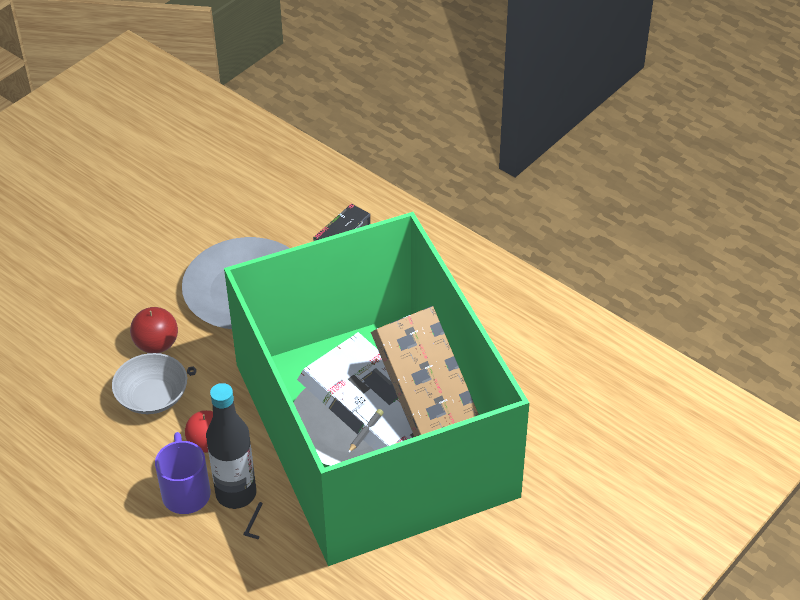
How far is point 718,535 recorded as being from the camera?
2208 mm

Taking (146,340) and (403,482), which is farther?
(146,340)

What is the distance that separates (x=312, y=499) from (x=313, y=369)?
209mm

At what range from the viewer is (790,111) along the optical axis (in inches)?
158.16

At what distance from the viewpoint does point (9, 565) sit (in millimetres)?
2183

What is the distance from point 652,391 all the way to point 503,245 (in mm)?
1346

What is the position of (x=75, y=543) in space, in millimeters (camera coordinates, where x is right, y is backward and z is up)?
(-461, -2207, -346)

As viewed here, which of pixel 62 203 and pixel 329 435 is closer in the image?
pixel 329 435

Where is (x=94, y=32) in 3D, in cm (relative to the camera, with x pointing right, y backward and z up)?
(-61.2, -311.1, 53.6)

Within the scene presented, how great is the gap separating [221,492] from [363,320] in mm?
394

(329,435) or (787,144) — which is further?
(787,144)

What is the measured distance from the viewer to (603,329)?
247.3 cm

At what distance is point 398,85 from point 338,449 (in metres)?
1.96

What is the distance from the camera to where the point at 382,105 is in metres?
4.04

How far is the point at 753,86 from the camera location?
4086 mm

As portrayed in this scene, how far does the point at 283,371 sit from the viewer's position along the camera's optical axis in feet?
7.92

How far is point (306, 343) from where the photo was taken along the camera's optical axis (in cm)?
244.7
